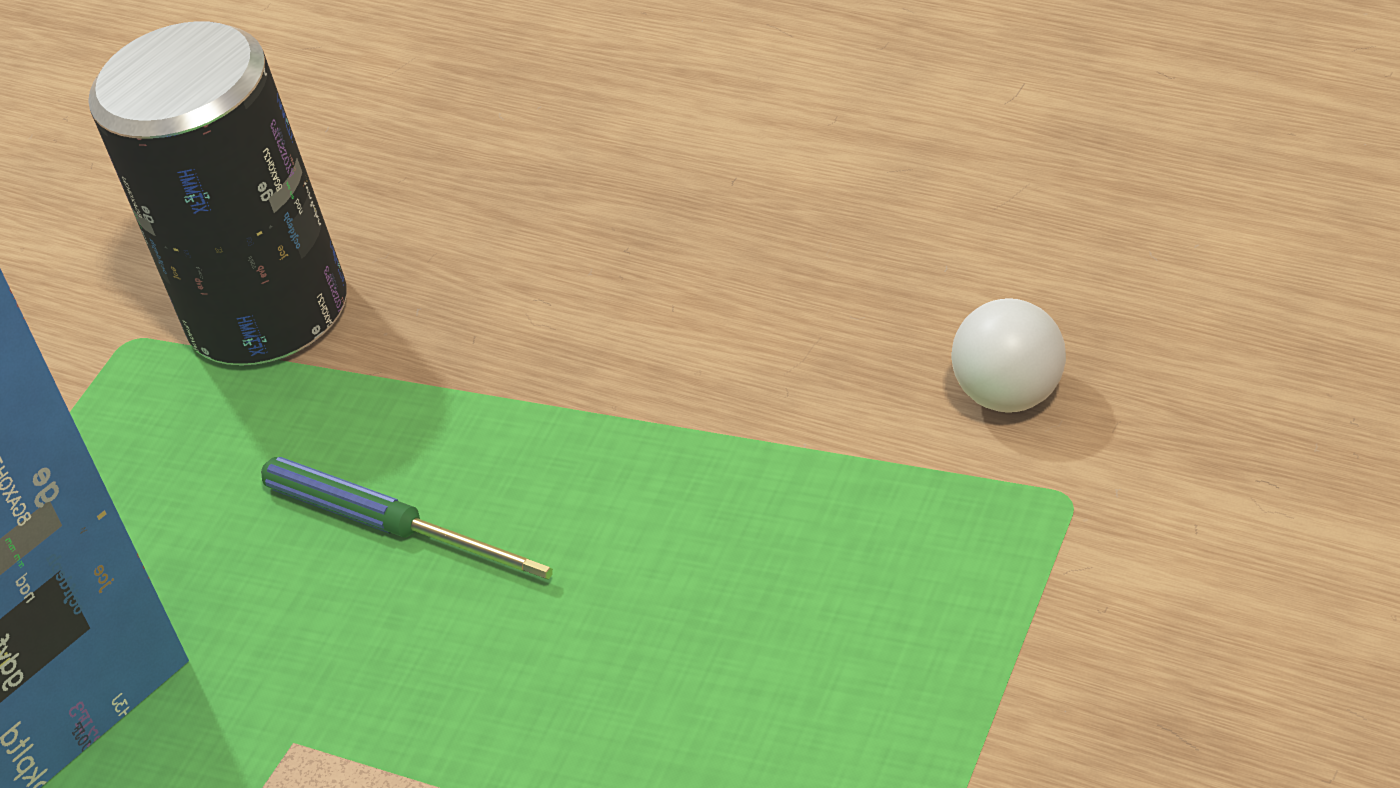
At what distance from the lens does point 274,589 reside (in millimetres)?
918

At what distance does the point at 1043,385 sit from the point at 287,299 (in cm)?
29.1

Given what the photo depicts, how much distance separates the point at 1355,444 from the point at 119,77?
1.504 ft

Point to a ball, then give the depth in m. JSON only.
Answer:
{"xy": [1008, 355], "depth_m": 0.890}

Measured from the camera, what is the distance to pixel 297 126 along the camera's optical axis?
1.114 meters

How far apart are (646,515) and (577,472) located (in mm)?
36

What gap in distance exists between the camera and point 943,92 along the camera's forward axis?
1054 mm

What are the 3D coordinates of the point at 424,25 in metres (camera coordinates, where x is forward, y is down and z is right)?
(1.151, -0.164, -0.122)

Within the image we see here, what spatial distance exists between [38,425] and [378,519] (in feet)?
0.492

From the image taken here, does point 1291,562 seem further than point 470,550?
No

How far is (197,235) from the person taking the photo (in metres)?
0.955

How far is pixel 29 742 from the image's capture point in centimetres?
85.8

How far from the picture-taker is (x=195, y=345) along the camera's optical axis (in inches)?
39.68

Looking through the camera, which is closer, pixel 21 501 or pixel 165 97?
pixel 21 501

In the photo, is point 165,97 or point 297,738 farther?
point 165,97

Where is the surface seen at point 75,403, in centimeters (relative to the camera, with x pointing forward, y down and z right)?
(100.9, 0.4, -24.3)

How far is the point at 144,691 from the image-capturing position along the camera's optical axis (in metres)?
0.889

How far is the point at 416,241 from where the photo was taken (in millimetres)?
1044
